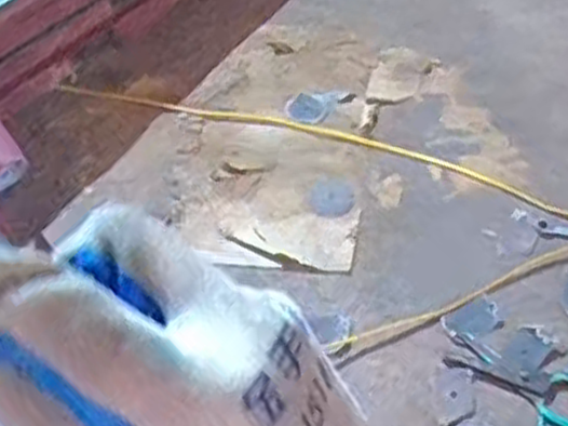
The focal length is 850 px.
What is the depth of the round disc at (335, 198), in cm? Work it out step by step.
Opposite edges: (308, 199), (355, 199)
Actual size ≈ 6.9 cm
Size in pixels = 355 - 308 = 47 px
Depth = focal length * actual size / size in pixels = 850 * 6.9 / 47 = 124.8 cm
